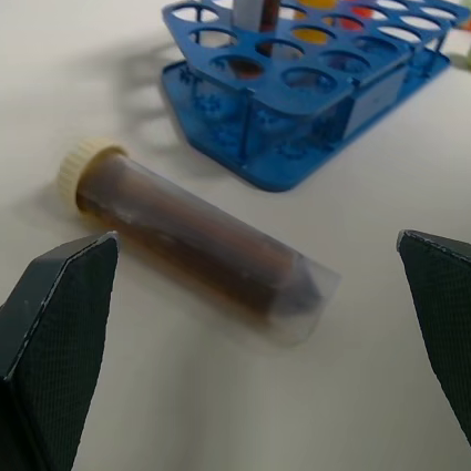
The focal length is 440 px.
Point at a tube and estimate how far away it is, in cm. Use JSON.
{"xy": [253, 273], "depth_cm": 15.7}
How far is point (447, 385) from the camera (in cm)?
8.1
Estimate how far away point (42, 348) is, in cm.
6.3
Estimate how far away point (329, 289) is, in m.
0.18
